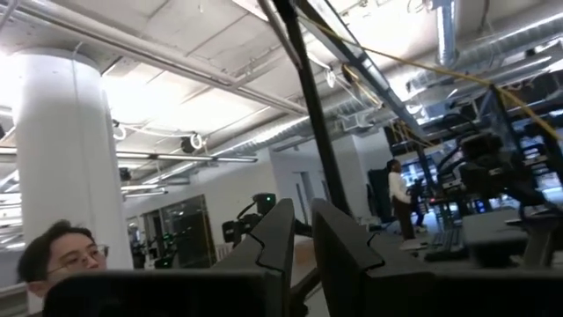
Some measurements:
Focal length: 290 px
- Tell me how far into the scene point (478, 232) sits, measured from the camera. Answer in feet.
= 3.6
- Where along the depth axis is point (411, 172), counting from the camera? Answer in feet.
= 16.6
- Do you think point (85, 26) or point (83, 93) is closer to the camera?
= point (85, 26)
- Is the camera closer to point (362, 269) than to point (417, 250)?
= yes
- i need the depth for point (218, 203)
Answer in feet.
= 18.9
